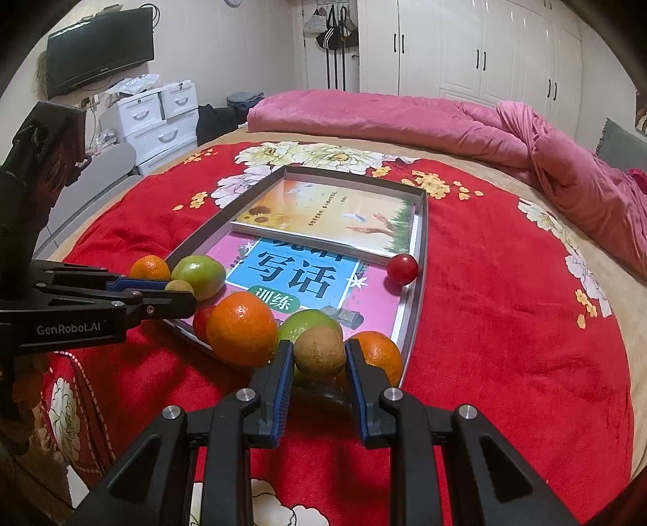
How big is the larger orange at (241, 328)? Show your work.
Actual span ≈ 4.1 cm
Opposite edges: (238, 365), (245, 291)
Span in the image = √((245 - 238)² + (365 - 291)²) = 74 px
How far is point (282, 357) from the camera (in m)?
0.100
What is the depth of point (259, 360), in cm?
12.8
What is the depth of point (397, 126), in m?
0.559
